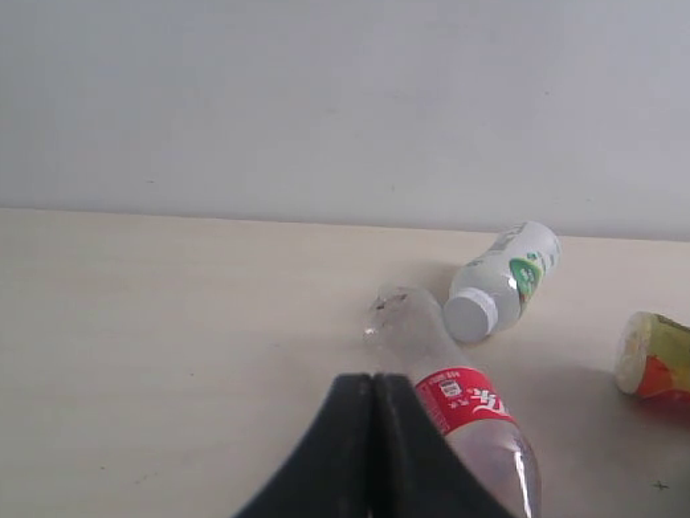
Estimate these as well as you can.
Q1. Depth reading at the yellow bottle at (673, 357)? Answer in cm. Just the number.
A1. 46

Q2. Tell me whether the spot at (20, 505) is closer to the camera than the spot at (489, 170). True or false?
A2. True.

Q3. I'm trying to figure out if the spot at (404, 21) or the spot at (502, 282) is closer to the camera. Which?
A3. spot at (502, 282)

